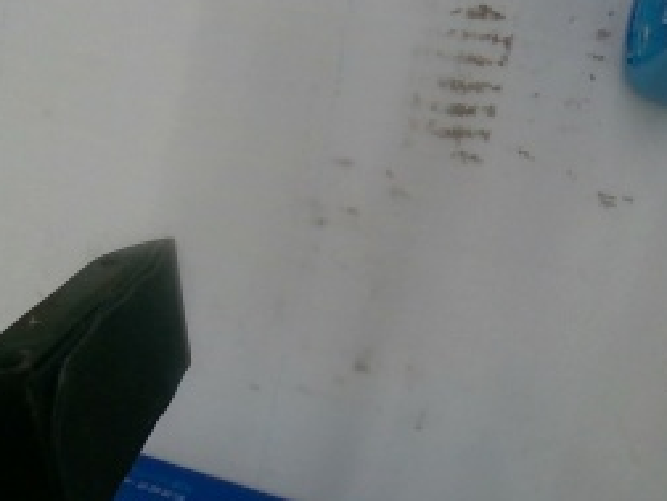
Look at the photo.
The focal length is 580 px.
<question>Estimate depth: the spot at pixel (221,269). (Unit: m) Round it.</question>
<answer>About 0.30 m from the camera.</answer>
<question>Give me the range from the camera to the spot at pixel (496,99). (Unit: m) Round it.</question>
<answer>It's 0.26 m away.</answer>
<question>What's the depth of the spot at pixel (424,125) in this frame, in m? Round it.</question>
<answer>Estimated at 0.27 m.</answer>
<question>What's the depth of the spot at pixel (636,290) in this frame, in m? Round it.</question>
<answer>Roughly 0.26 m.</answer>
